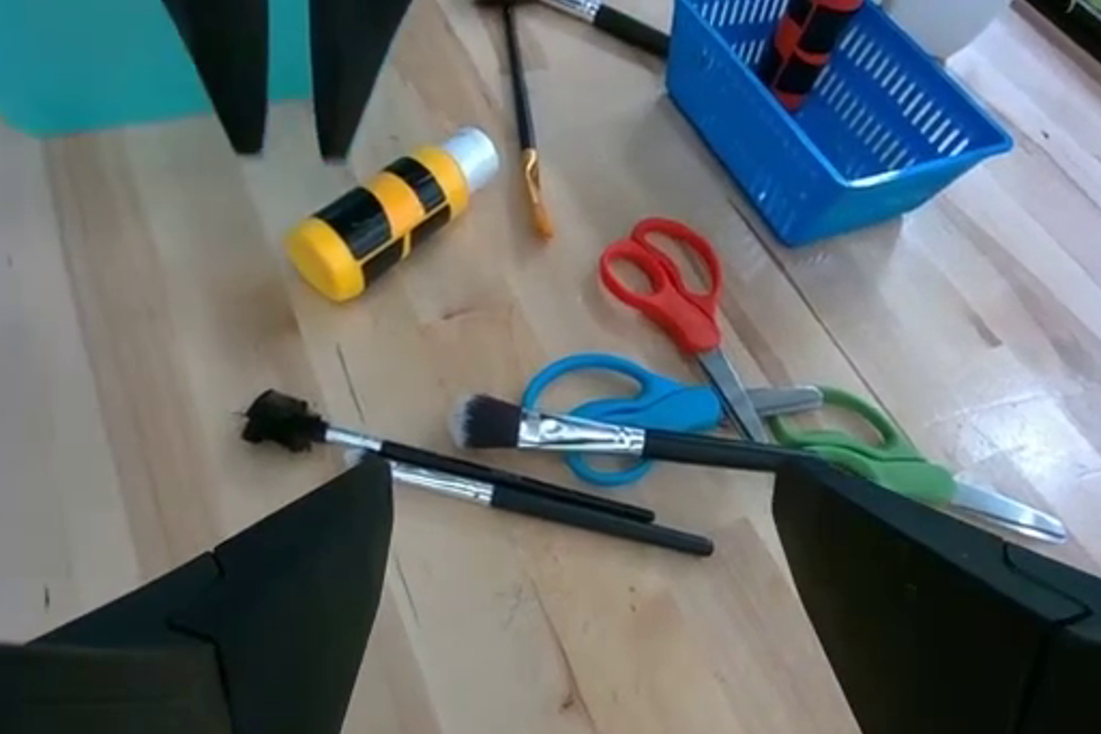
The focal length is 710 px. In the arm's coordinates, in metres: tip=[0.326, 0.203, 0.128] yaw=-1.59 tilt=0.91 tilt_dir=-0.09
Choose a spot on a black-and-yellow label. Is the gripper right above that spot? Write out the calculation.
Black-and-yellow label: pixel (385, 211)
Going straight down, the gripper lands at: (531, 658)
Error right in the picture ≈ -0.061 m
Error up in the picture ≈ 0.160 m
Picture right, in the arm's axes = (cos(yaw), sin(yaw)) = (cos(-1.59), sin(-1.59)) = (-0.019, -1.000)
Picture up, in the arm's axes = (-sin(yaw), cos(yaw)) = (1.000, -0.019)
Move = error right × picture right + error up × picture up = -0.061 × (-0.019, -1.000) + 0.160 × (1.000, -0.019) = (0.161, 0.058) m
New position = tip + move = (0.326, 0.203) + (0.161, 0.058) = (0.487, 0.261) m
Distance to move = √(0.161² + 0.058²) = 0.171 m
Lined up (within 0.02 m)? 0.171 ≥ 0.02, so no
